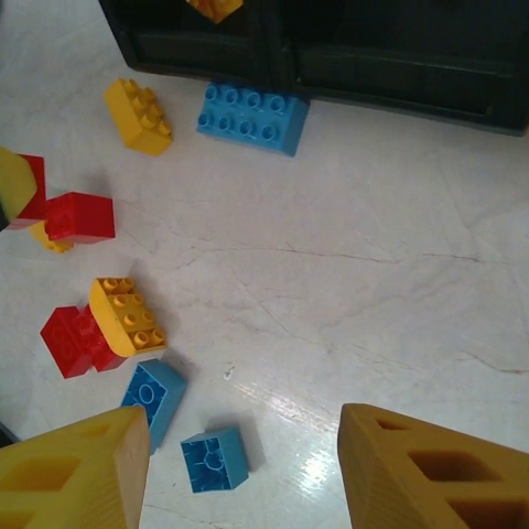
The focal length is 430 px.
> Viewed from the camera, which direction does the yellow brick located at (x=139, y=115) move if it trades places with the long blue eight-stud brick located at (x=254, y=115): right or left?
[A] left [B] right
B
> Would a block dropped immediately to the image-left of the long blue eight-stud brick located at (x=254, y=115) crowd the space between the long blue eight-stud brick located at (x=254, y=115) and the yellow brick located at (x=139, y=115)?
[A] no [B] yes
B
